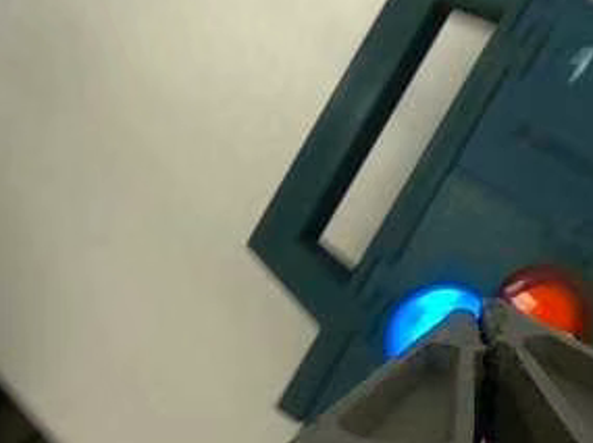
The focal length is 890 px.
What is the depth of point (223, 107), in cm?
39.3
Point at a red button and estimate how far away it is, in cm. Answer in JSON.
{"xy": [539, 290], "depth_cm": 27.5}
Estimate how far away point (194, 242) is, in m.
0.392
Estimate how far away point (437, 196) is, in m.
0.289
